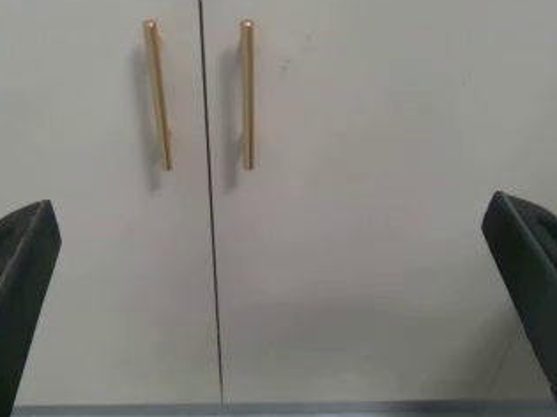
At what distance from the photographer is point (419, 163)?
0.601m

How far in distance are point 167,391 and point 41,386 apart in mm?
180

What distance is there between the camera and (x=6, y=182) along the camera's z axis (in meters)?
0.562

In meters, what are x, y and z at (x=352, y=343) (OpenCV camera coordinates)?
(0.098, 0.184, 0.782)

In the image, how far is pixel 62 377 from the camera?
0.771 meters

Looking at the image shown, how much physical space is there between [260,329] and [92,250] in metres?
0.246

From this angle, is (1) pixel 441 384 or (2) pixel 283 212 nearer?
(2) pixel 283 212

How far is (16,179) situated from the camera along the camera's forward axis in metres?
0.560

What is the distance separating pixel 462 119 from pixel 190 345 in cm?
43.7

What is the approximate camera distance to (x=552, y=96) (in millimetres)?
568

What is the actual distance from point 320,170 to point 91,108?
23.3 cm

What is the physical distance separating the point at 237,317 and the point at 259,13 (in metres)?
0.386

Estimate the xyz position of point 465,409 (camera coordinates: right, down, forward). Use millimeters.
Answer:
(313, 339, 975)

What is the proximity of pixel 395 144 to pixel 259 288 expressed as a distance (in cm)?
24.0

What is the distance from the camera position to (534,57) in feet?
1.768

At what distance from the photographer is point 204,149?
1.847ft

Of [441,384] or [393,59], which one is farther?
[441,384]

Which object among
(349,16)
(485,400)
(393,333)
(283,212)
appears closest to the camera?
(349,16)

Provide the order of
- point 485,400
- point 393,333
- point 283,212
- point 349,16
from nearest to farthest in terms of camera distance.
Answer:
point 349,16 < point 283,212 < point 393,333 < point 485,400

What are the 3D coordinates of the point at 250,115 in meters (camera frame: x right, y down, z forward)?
(-0.028, -0.083, 0.514)

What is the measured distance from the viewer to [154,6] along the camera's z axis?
0.470 m

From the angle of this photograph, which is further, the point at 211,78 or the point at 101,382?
the point at 101,382

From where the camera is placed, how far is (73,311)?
690 millimetres
